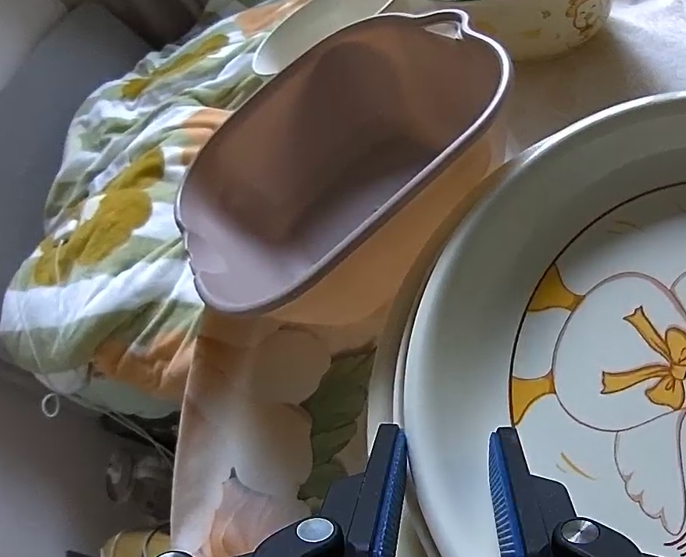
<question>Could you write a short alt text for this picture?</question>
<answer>An open gripper with blue-lined jaws reaches toward a decorated cream plate beside an empty pinkish oval container.</answer>
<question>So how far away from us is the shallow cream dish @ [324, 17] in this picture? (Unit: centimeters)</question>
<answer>29.7 cm</answer>
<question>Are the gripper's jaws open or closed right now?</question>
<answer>The gripper is open, with a clear gap between its two jaws.</answer>
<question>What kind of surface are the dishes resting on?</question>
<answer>They rest on a surface covered with a pale cloth printed with flowers and leaves.</answer>
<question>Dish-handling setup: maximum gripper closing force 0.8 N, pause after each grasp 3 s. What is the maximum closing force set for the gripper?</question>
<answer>0.8 N</answer>
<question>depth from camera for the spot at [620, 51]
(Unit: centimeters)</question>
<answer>19.1 cm</answer>
